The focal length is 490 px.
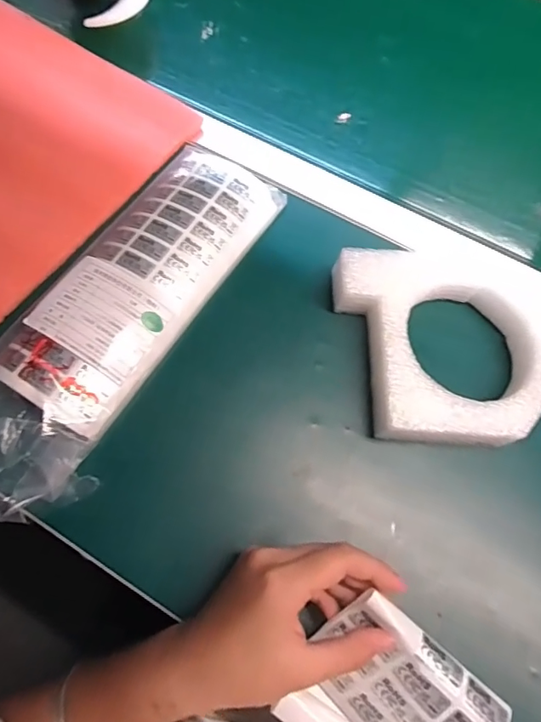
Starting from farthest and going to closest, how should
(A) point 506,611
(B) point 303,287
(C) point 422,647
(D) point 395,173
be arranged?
(D) point 395,173
(B) point 303,287
(A) point 506,611
(C) point 422,647

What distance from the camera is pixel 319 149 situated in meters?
0.482

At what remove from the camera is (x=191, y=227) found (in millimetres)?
403

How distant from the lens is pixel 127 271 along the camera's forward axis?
0.383 m

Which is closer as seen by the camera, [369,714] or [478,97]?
[369,714]

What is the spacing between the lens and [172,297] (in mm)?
384

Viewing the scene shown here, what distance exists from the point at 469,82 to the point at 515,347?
350mm

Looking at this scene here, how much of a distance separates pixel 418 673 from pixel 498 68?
0.624 meters

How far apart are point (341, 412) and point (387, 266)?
123mm

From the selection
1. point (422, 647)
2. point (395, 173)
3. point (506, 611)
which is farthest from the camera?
point (395, 173)

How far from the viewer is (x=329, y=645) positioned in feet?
0.965

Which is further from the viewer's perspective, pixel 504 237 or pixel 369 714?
pixel 504 237

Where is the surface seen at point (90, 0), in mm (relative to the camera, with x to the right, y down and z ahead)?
(-223, -448, 555)

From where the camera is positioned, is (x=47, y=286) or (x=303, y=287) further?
(x=303, y=287)

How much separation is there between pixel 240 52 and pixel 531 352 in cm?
43.6

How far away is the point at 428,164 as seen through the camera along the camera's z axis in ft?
1.624

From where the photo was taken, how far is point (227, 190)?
420mm

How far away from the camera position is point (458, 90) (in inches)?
21.73

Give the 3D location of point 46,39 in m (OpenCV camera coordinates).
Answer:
(-0.244, -0.350, 0.487)

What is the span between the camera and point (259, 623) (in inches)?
10.99

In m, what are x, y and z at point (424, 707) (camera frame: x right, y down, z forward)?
(0.084, 0.192, 0.304)

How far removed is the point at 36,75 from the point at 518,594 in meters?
0.635

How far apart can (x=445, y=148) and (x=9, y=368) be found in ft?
1.517
